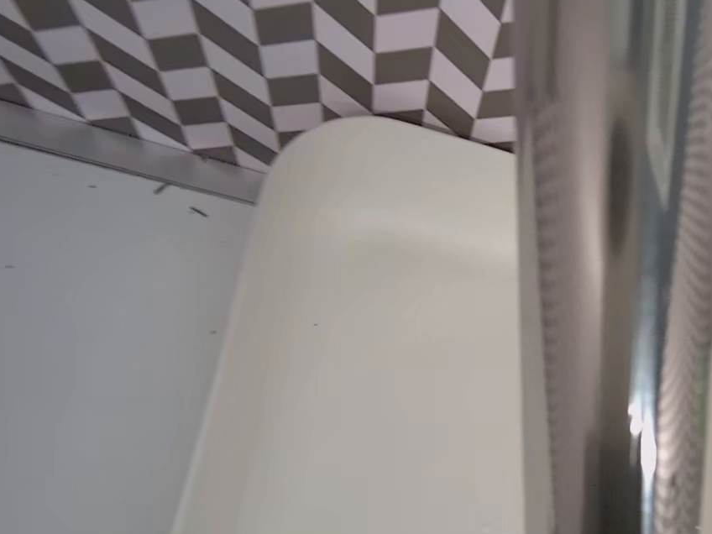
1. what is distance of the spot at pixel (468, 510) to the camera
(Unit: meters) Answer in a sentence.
The camera sees the spot at pixel (468, 510) at a depth of 0.32 m.
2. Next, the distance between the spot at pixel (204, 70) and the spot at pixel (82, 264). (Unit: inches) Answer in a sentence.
A string stretched from the spot at pixel (204, 70) to the spot at pixel (82, 264) would measure 5 in.
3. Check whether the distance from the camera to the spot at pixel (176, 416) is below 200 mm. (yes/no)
no
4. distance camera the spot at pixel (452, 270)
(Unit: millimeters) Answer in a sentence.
Along the camera's viewing axis, the spot at pixel (452, 270) is 380 mm out.
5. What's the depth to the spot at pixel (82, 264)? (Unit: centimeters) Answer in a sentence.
From where the picture was taken, the spot at pixel (82, 264) is about 38 cm away.
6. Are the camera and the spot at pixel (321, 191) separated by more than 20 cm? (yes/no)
yes
